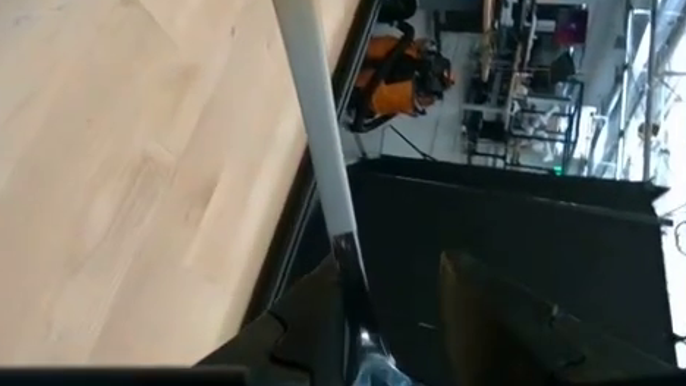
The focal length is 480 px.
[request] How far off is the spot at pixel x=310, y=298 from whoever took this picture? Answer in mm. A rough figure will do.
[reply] 79
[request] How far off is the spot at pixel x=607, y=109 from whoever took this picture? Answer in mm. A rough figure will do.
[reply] 3800
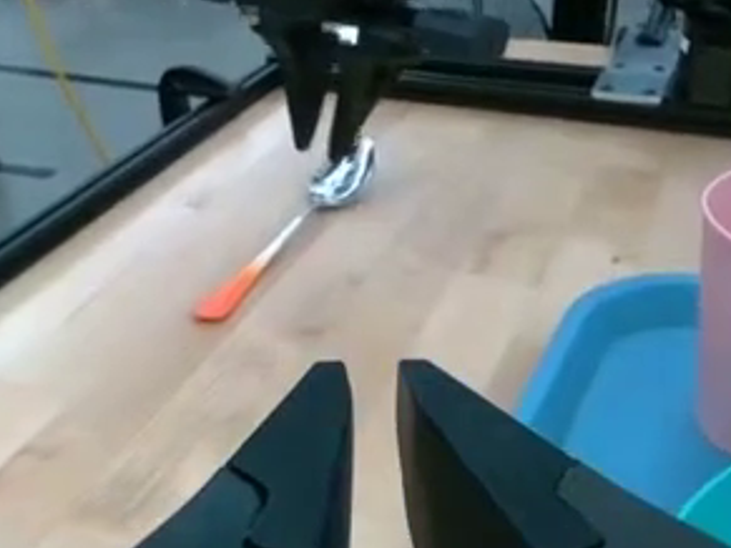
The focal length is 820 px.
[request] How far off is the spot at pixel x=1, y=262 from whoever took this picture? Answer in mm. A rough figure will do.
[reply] 509
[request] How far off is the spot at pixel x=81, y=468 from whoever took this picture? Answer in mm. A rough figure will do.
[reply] 373
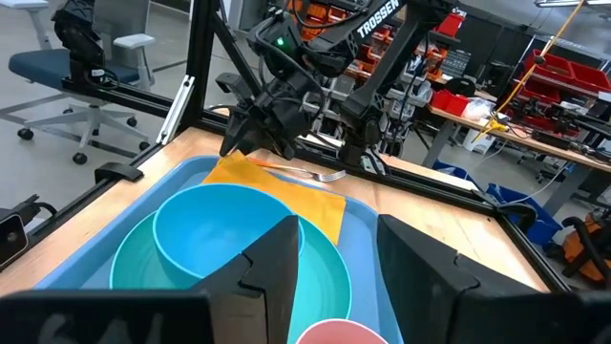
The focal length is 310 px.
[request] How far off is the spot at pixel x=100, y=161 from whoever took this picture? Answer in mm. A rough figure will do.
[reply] 1813
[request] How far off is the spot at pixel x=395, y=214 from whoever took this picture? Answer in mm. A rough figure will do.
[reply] 597
